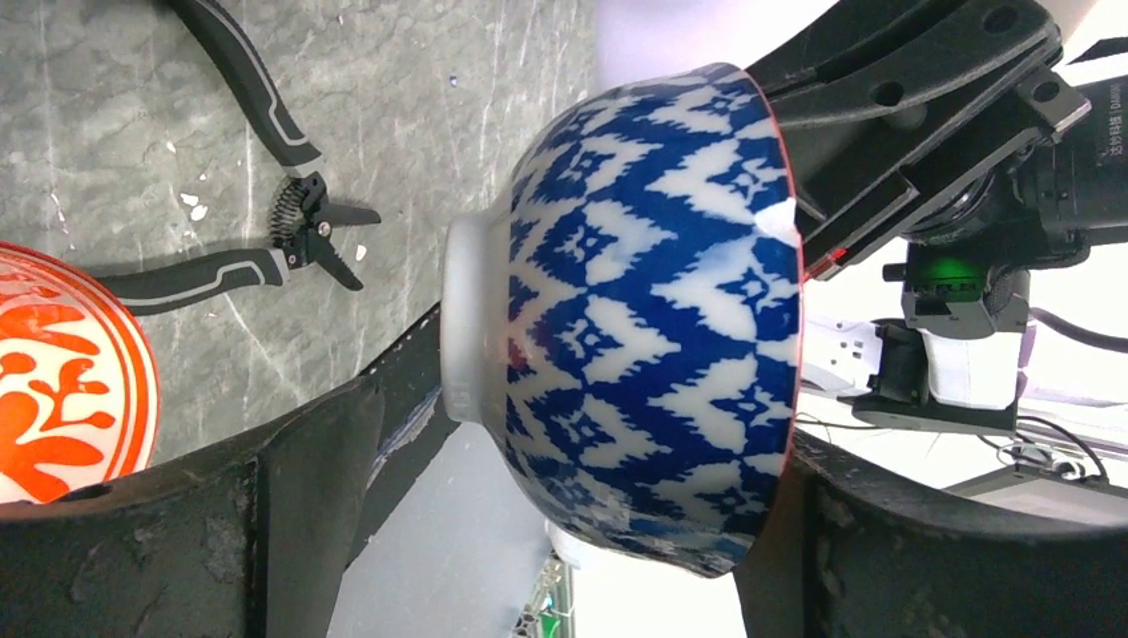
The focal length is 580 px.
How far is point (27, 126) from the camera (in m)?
0.189
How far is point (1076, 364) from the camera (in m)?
0.679
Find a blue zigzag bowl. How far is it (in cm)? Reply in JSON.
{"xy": [620, 278], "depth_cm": 9.1}
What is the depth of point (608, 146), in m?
0.100
